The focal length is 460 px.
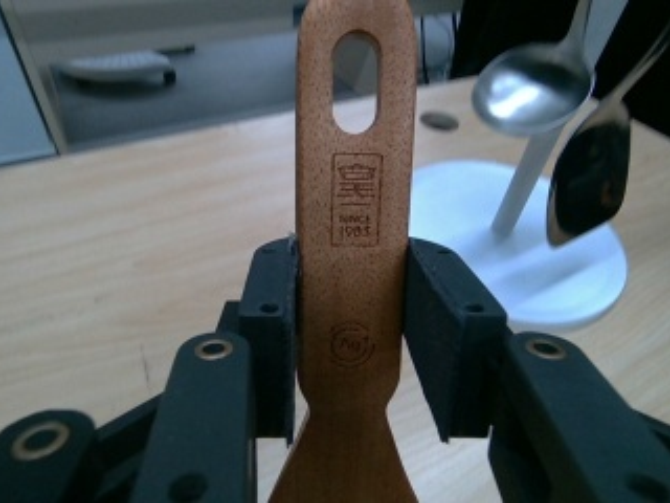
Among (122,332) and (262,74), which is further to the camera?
(262,74)

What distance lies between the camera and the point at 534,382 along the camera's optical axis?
0.064m

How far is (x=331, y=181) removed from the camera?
90 millimetres

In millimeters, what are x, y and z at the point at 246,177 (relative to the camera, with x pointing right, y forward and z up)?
(-91, 456, 75)

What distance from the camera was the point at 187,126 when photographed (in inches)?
62.70

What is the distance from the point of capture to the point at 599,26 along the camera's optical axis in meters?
0.292

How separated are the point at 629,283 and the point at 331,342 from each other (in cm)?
39.3

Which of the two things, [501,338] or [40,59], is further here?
[40,59]

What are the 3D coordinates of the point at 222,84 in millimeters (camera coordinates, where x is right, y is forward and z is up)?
(-463, 1838, 685)

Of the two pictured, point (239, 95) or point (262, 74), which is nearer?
point (239, 95)

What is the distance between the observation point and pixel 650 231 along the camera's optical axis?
1.490 feet

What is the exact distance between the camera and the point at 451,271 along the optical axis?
8.7 cm

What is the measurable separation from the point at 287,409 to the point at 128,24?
1.442 m

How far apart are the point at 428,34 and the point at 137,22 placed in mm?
1241

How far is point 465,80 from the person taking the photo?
66.5 centimetres

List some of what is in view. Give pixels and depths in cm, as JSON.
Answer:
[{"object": "wooden spatula", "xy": [354, 210], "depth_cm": 9.1}]

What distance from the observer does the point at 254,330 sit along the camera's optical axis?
0.073 m

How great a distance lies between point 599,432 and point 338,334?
0.052 m
